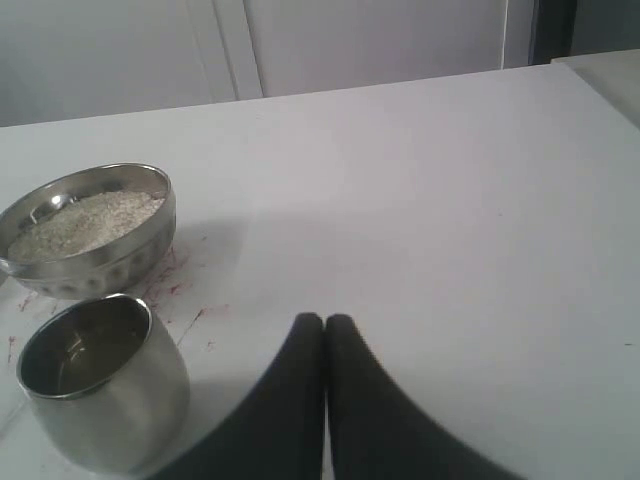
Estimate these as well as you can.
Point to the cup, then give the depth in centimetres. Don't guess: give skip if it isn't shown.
(111, 410), 23.6 cm
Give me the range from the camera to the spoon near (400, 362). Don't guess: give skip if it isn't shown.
skip
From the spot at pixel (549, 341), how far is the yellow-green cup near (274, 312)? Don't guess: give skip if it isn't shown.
skip
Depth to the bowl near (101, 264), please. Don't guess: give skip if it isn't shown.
about 34.9 cm
